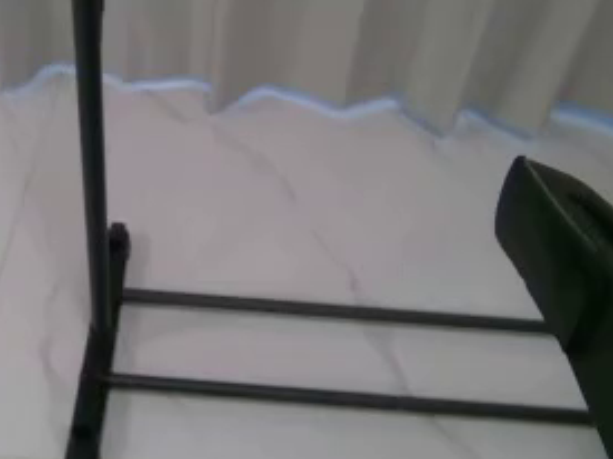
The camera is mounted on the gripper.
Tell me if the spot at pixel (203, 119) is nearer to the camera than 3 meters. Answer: Yep.
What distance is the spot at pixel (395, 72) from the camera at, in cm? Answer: Close to 141 centimeters.
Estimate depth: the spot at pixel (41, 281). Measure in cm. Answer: Its depth is about 98 centimeters.
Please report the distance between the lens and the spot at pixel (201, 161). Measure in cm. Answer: Its depth is about 124 centimeters.
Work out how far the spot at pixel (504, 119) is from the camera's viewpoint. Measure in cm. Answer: Looks like 145 centimeters.
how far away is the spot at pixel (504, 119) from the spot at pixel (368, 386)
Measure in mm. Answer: About 693 millimeters apart.
